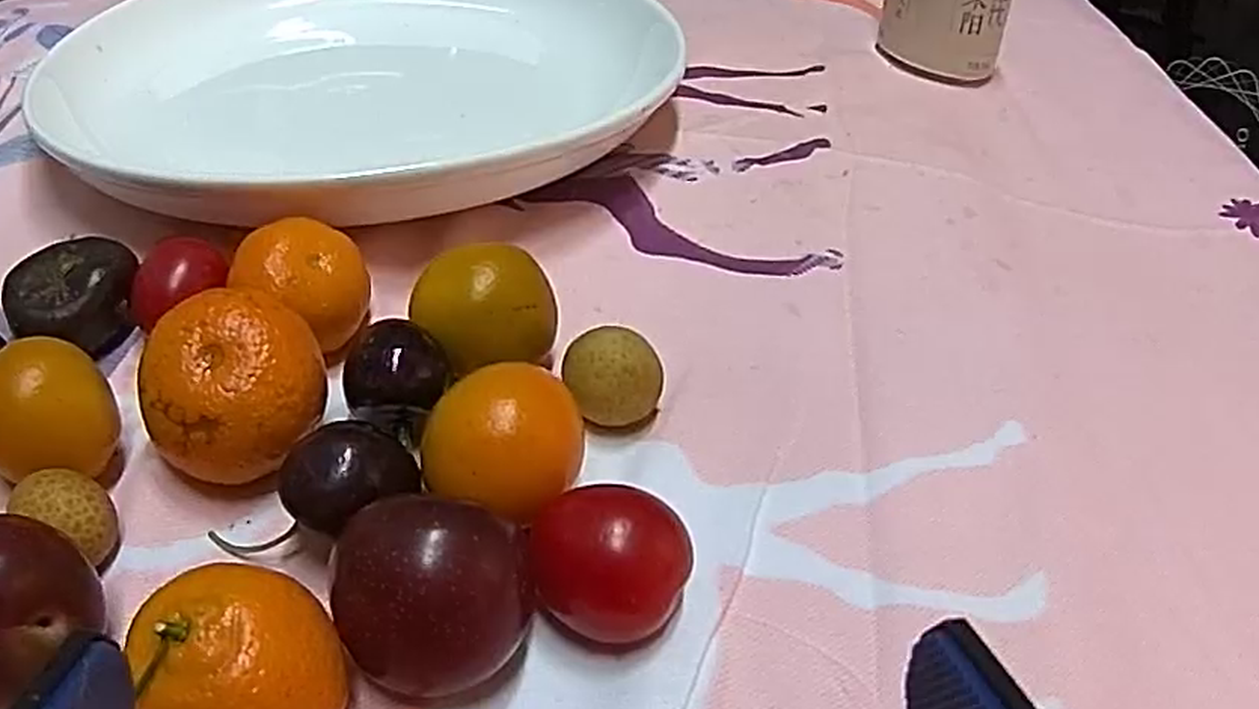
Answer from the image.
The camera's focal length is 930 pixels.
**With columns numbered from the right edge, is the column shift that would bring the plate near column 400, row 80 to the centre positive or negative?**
negative

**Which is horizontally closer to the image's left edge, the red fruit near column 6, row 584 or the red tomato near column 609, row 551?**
the red fruit

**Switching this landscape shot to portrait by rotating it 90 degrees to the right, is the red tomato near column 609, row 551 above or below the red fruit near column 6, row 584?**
below

